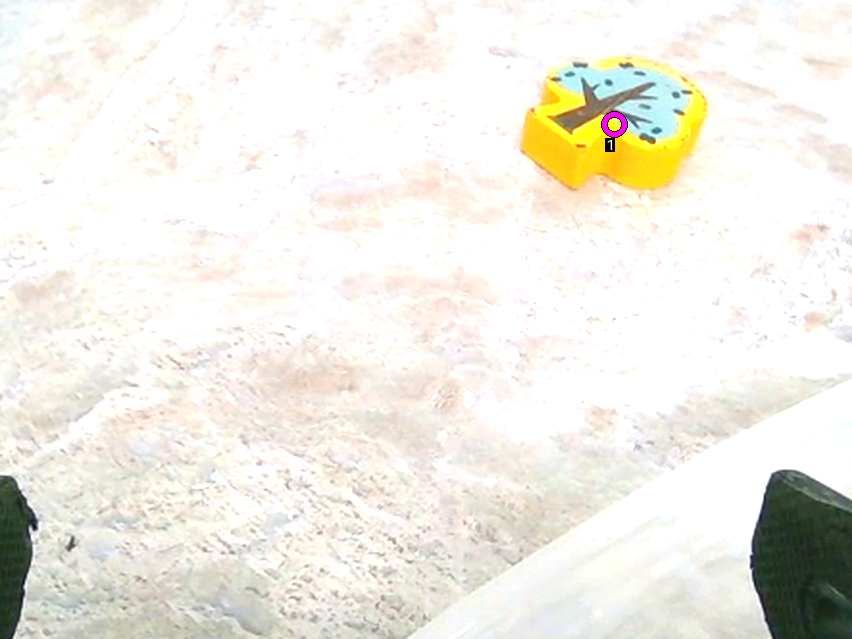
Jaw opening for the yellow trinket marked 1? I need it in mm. 52 mm
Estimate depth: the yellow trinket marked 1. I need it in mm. 219 mm
